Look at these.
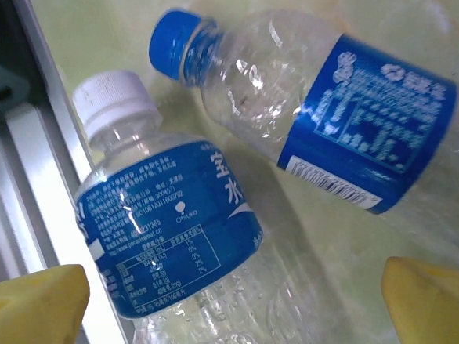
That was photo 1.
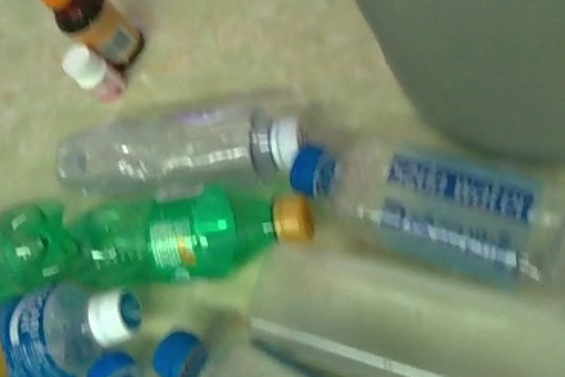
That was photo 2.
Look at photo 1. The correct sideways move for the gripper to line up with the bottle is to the right.
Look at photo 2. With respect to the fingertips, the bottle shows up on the left side of the frame.
